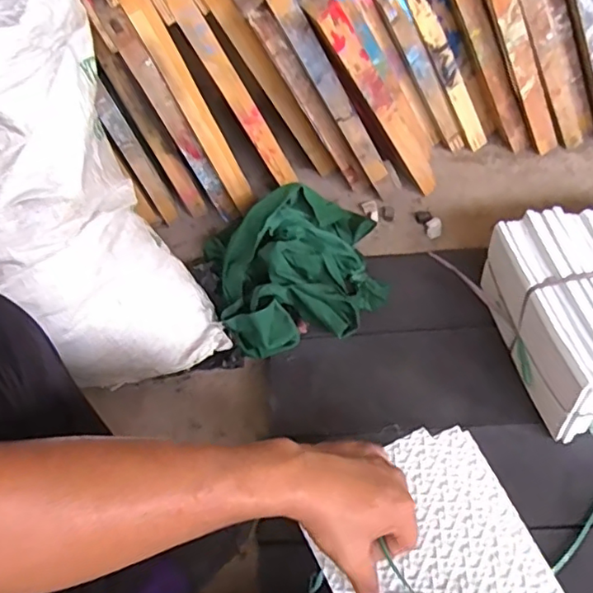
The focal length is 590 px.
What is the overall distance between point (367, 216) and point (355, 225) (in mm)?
52

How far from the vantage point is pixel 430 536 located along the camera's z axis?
1.747ft

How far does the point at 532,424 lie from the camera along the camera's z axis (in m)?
0.82

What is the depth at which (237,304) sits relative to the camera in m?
0.89

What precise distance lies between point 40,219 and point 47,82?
0.16 meters

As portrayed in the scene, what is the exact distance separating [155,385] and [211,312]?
143 millimetres

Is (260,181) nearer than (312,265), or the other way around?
(312,265)

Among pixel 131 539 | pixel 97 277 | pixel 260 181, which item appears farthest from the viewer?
pixel 260 181

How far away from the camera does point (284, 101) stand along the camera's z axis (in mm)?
1075

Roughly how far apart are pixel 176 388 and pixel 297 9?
22.91 inches

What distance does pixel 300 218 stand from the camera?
96.4 centimetres

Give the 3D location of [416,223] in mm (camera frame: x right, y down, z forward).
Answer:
(225, -138, 1090)

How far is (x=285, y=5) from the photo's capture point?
0.79m

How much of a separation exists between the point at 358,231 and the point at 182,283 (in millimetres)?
349

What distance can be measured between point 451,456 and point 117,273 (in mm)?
486

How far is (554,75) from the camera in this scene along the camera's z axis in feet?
3.45

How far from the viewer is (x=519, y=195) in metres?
1.16

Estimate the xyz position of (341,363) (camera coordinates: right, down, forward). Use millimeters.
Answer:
(67, 98, 881)

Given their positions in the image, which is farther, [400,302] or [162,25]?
[400,302]

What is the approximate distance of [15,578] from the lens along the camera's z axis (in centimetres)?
35.0

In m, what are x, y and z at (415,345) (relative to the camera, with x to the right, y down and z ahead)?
(0.174, 0.071, 0.859)

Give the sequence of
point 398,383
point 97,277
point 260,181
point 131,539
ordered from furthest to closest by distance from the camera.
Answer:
point 260,181 > point 398,383 > point 97,277 > point 131,539

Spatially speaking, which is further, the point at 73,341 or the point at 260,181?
the point at 260,181
